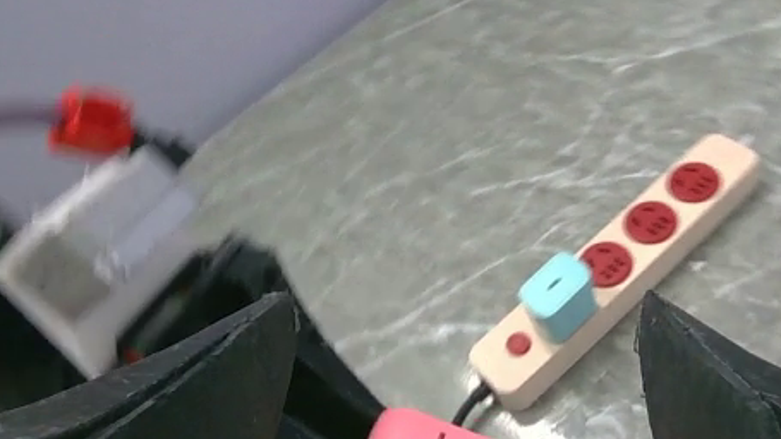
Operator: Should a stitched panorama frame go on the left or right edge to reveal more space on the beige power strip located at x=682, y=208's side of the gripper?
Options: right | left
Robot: right
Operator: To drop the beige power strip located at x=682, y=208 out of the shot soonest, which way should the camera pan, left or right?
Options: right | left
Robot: left
